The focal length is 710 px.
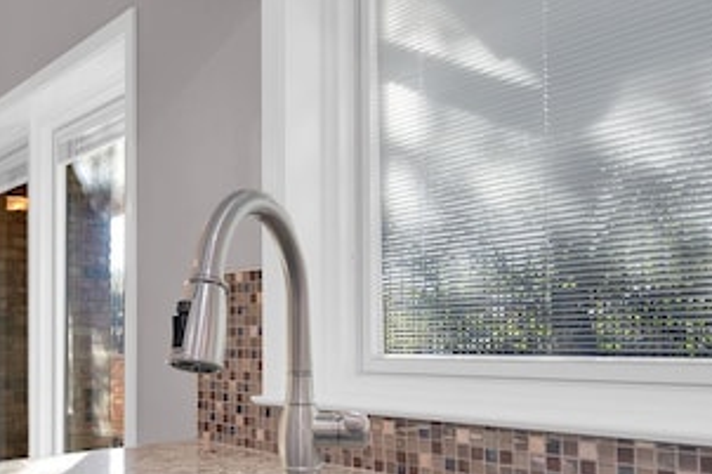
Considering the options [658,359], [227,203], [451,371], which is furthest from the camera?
[451,371]

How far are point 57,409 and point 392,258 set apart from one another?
1.65 m

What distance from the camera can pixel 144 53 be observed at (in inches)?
78.3

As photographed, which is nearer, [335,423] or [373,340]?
[335,423]

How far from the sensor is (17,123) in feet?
9.05

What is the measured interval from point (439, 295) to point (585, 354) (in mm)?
322

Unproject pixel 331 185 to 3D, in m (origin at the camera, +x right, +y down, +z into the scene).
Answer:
(-0.06, -0.11, 1.63)

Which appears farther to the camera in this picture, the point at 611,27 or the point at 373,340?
the point at 373,340

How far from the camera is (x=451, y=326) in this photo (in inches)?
57.8

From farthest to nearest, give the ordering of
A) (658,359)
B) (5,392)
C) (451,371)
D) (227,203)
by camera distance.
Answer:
(5,392)
(451,371)
(658,359)
(227,203)

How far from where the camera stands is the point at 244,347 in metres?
1.60

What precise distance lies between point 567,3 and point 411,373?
29.1 inches

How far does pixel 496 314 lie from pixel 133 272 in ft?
3.42

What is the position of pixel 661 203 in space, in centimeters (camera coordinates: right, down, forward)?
(47, -4, 121)

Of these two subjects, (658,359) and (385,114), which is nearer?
(658,359)

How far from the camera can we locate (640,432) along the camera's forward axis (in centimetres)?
106

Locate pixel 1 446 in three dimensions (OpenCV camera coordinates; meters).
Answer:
(-1.58, 0.93, 2.87)

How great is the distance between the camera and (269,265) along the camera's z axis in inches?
61.1

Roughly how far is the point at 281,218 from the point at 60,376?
2.00 m

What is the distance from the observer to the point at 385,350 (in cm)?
157

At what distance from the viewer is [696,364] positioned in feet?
3.74

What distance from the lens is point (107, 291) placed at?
239 cm

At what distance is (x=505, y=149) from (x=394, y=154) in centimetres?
27
